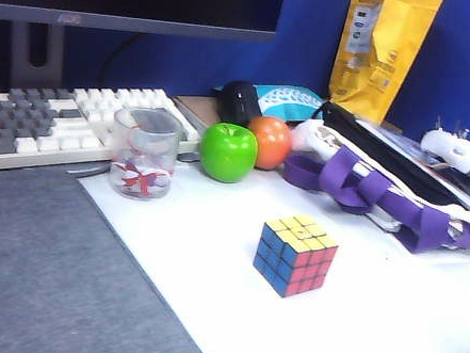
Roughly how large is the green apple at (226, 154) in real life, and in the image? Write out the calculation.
Physical span ≈ 7.9 cm
Edges: (220, 181), (234, 125)
Span in the image = √((234 − 220)² + (181 − 125)²) = 58 px
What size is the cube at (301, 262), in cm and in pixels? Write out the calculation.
Physical span ≈ 8.9 cm
Edges: (264, 225), (322, 283)
Span in the image = √((322 − 264)² + (283 − 225)²) = 82 px
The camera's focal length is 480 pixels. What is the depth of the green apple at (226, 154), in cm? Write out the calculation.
Depth = focal length × physical span / span in the image = 480 × 7.9 / 58 = 65.4 cm
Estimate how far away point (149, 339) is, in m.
0.376
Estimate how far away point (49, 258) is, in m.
0.426
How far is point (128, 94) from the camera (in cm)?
70.1
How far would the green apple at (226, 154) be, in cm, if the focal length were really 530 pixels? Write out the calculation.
Depth = focal length × physical span / span in the image = 530 × 7.9 / 58 = 72.2 cm
